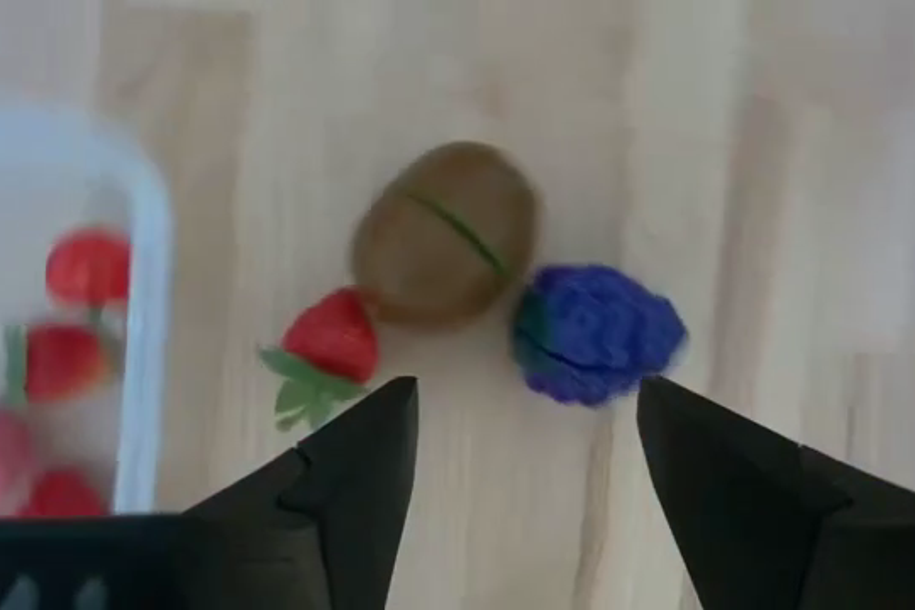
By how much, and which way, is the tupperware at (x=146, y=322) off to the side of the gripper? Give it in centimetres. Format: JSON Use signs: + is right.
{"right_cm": -12.7}
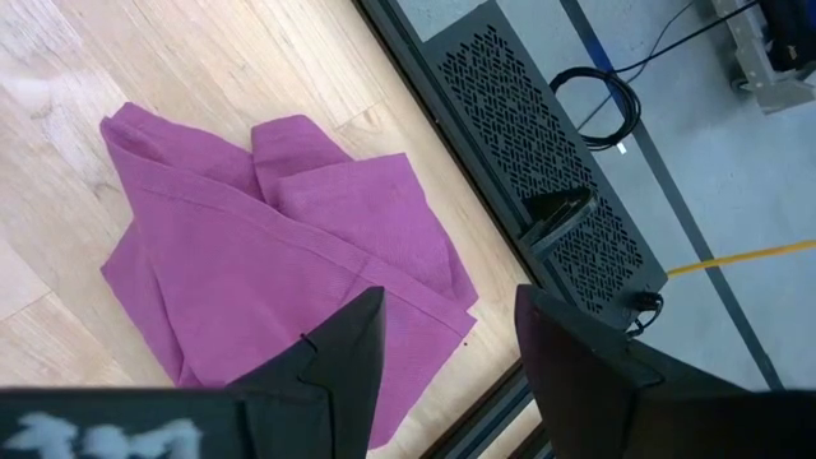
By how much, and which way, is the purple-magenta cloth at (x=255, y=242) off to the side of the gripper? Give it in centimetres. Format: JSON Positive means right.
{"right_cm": -9.8}
